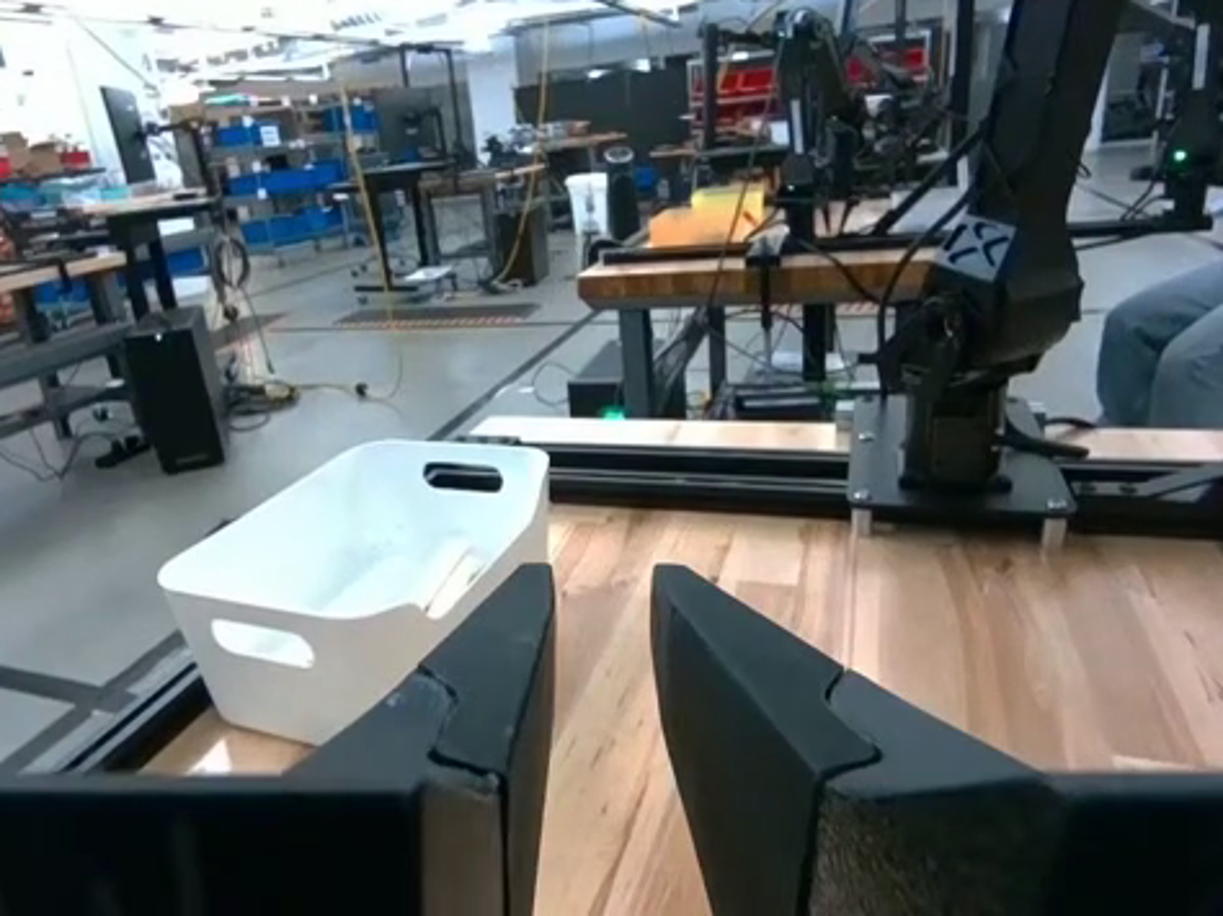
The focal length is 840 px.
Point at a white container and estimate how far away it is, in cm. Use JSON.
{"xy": [416, 532], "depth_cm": 54.1}
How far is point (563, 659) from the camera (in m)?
0.44
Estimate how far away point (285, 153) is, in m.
5.33
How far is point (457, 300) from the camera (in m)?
5.64
